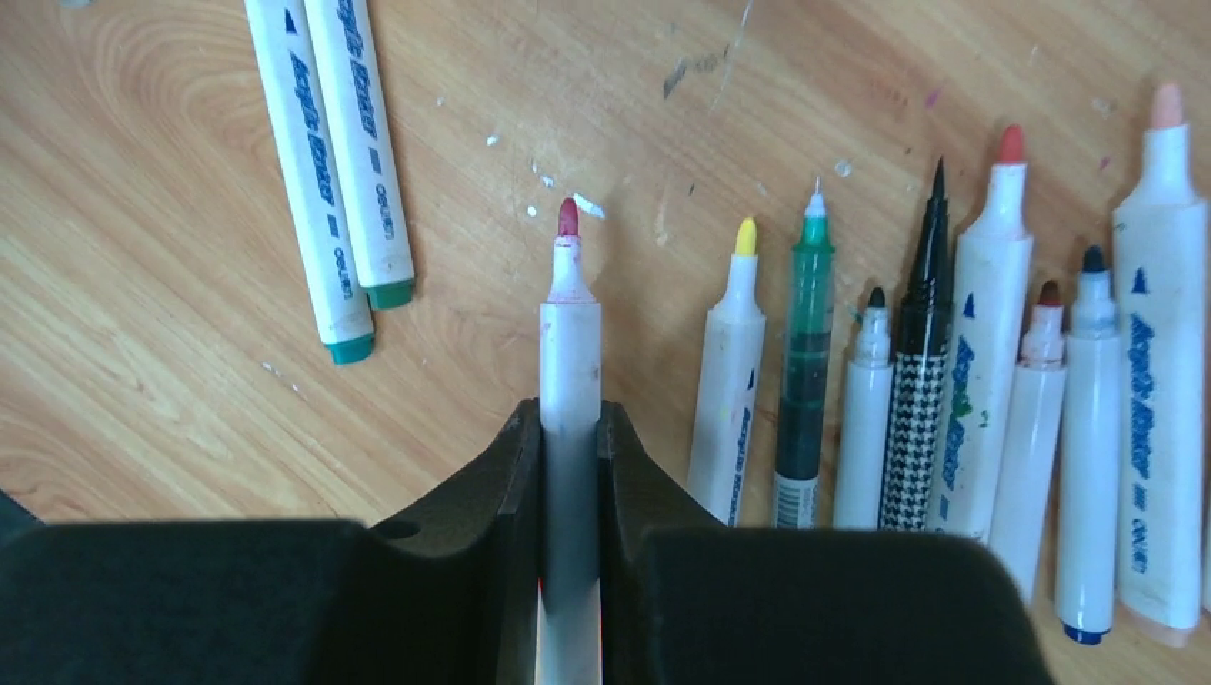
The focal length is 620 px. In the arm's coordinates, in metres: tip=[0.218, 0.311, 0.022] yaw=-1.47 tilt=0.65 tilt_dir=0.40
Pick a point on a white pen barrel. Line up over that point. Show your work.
White pen barrel: at (1087, 534)
Spot straight below the gripper: (580, 411)
Gap right in the picture ≈ 0.110 m
Gap up in the picture ≈ -0.014 m
Picture right, in the arm's axes = (cos(yaw), sin(yaw)) = (cos(-1.47), sin(-1.47)) = (0.101, -0.995)
Picture up, in the arm's axes = (-sin(yaw), cos(yaw)) = (0.995, 0.101)
Move = gap right · picture right + gap up · picture up = 0.110 · (0.101, -0.995) + (-0.014) · (0.995, 0.101) = (-0.003, -0.111) m
Target = tip + move = (0.218, 0.311) + (-0.003, -0.111) = (0.215, 0.200) m
Length of the move = √((-0.003)² + (-0.111)²) = 0.111 m
Lined up already (within 0.02 m)? 0.111 ≥ 0.02, so no
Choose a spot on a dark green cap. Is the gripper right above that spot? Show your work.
Dark green cap: at (389, 296)
Spot straight below the gripper: (580, 411)
Gap right in the picture ≈ -0.045 m
Gap up in the picture ≈ 0.030 m
Picture right, in the arm's axes = (cos(yaw), sin(yaw)) = (cos(-1.47), sin(-1.47)) = (0.101, -0.995)
Picture up, in the arm's axes = (-sin(yaw), cos(yaw)) = (0.995, 0.101)
Move = gap right · picture right + gap up · picture up = -0.045 · (0.101, -0.995) + 0.030 · (0.995, 0.101) = (0.025, 0.048) m
Target = tip + move = (0.218, 0.311) + (0.025, 0.048) = (0.243, 0.359) m
Length of the move = √(0.025² + 0.048²) = 0.054 m
Lined up (within 0.02 m)? 0.054 ≥ 0.02, so no
